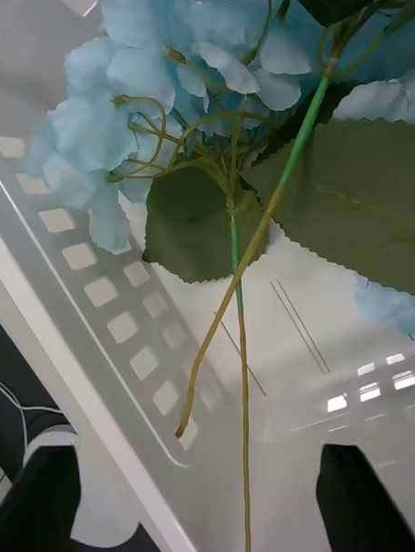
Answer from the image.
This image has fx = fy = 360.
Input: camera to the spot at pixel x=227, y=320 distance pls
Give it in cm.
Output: 26.3 centimeters
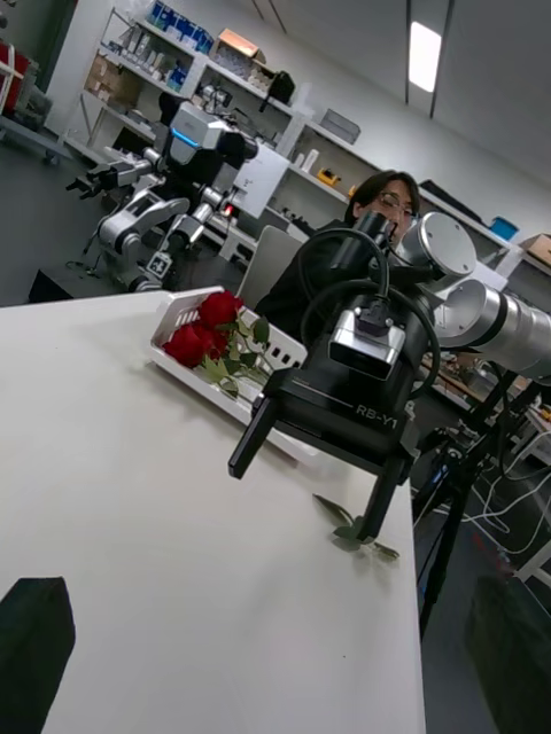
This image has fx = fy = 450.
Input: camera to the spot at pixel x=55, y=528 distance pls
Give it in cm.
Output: 40.5 centimeters
